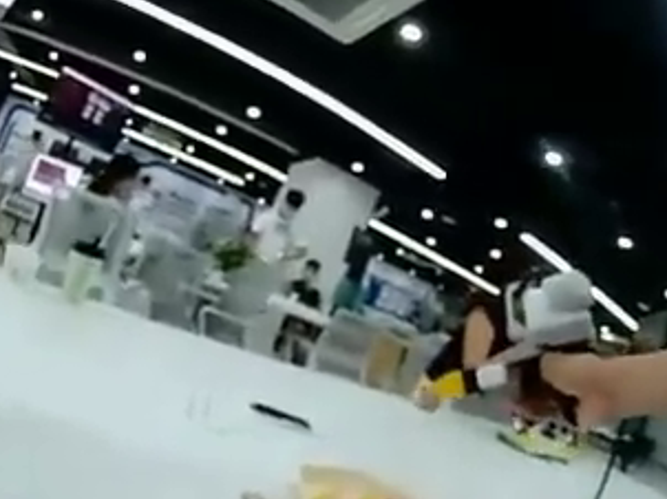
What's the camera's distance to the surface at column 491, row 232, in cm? Approximately 519.9 cm
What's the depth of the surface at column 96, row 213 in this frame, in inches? Approximately 77.2 in
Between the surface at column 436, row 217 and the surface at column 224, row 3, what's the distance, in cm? Approximately 327.4 cm
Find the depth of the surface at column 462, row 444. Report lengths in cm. Approximately 117.8 cm
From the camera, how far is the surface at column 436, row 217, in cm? Approximately 531.3 cm
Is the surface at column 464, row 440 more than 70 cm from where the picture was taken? Yes
